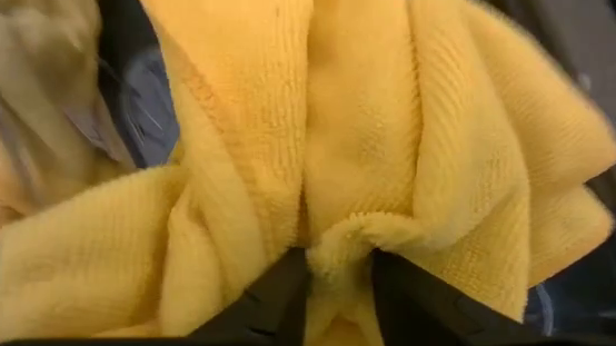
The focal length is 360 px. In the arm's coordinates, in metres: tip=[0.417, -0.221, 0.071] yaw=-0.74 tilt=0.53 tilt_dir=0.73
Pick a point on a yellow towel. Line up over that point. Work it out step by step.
Yellow towel: at (371, 144)
Where the gripper would land: (342, 263)
Offset right in the picture ≈ 0.005 m
Offset up in the picture ≈ 0.030 m
Picture right, in the arm's axes = (cos(yaw), sin(yaw)) = (cos(-0.74), sin(-0.74)) = (0.738, -0.674)
Picture up, in the arm's axes = (-sin(yaw), cos(yaw)) = (0.674, 0.738)
Move = offset right × picture right + offset up × picture up = 0.005 × (0.738, -0.674) + 0.030 × (0.674, 0.738) = (0.024, 0.019) m
New position = tip + move = (0.417, -0.221) + (0.024, 0.019) = (0.441, -0.202) m
Length of the move = √(0.024² + 0.019²) = 0.031 m
Lined up before moving (within 0.02 m)? 0.031 ≥ 0.02, so no
